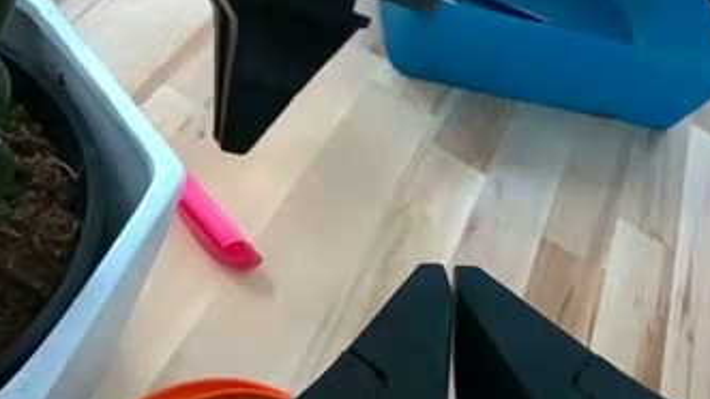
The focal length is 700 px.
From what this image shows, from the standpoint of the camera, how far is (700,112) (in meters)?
0.541

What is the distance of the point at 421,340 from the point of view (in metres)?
0.078

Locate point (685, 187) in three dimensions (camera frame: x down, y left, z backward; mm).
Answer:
(-8, -233, -476)

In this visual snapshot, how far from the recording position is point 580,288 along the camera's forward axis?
0.389 metres

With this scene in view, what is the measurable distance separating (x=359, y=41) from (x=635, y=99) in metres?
0.197

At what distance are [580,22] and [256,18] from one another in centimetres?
37.8

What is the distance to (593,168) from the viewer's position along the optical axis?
0.454 metres

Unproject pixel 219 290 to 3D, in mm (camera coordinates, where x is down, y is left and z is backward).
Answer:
(40, 60, -315)

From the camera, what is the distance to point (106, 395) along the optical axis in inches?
10.68

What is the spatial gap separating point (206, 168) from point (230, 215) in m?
0.029

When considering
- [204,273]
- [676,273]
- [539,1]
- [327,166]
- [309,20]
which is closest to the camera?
[309,20]

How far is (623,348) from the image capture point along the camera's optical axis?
1.226 ft

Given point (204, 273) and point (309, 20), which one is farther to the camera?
point (204, 273)

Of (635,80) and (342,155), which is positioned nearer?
(342,155)

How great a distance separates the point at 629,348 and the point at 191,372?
23.4 centimetres

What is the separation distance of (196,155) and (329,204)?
2.81 inches

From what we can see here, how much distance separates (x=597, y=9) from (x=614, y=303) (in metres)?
0.296

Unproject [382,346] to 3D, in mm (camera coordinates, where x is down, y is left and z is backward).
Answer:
(16, -3, -77)

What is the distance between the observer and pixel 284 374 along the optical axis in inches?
11.91

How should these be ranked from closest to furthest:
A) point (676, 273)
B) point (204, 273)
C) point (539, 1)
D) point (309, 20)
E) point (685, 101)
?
point (309, 20), point (204, 273), point (676, 273), point (685, 101), point (539, 1)

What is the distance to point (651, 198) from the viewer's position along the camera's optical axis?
456 mm

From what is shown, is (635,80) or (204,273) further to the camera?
(635,80)

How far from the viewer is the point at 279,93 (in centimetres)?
28.0
